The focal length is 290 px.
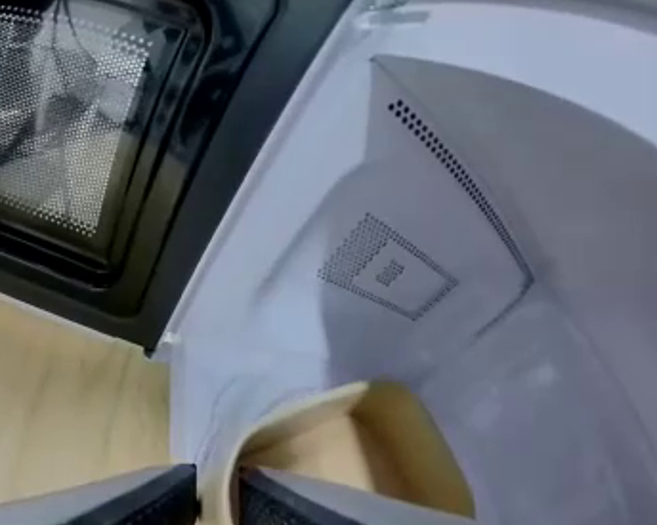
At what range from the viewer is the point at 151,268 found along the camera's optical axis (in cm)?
17.1

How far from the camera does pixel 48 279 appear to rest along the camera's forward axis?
0.148m

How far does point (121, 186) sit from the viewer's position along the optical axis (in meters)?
0.151

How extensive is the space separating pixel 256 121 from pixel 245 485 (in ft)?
0.539

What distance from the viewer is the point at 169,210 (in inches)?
6.11

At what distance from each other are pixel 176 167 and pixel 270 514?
0.554 feet

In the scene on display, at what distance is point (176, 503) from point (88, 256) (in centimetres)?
18.8

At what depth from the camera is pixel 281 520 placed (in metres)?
0.066

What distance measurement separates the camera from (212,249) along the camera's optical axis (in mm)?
178

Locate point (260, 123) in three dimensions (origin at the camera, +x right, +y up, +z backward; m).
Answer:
(-0.031, 0.073, -0.145)

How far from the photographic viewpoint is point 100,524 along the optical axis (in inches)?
1.41

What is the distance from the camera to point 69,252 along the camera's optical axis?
16.0cm

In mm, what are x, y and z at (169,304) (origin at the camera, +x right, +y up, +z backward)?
(-116, -28, -189)

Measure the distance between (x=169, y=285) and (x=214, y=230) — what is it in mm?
56

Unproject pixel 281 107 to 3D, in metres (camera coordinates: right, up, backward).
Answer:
(-0.020, 0.079, -0.145)

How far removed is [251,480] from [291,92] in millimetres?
171

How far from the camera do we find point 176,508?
0.214 feet
